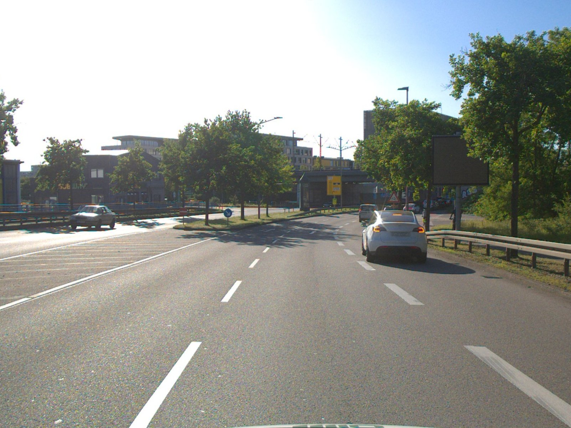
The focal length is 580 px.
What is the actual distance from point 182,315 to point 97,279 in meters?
4.77

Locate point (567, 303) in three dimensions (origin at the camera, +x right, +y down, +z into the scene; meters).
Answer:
(5.12, 1.55, 10.26)

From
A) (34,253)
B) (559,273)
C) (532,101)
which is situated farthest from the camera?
(34,253)

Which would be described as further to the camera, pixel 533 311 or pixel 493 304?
pixel 493 304

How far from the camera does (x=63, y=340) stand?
6.96 m

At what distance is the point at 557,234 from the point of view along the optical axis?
82.7 ft

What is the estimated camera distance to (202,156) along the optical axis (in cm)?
3955

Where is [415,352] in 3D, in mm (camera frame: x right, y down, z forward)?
(1476, 1505, 6521)

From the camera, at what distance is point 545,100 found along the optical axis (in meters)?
15.7

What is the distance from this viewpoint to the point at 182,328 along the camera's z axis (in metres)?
7.69

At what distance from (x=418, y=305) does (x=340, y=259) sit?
384 inches

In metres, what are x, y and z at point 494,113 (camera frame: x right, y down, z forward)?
(6.15, -2.82, 16.73)

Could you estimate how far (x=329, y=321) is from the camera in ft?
27.2

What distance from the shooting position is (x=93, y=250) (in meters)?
21.3

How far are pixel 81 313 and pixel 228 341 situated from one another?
2833 millimetres

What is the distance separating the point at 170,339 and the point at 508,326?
4.59 metres

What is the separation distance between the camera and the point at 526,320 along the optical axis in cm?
857

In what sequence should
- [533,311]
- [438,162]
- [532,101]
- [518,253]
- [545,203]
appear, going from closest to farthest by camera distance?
1. [533,311]
2. [532,101]
3. [518,253]
4. [438,162]
5. [545,203]

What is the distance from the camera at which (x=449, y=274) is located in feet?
49.0

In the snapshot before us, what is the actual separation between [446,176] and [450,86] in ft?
23.2

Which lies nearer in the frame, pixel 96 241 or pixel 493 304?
pixel 493 304

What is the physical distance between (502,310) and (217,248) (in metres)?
15.9

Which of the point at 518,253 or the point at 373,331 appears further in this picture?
the point at 518,253
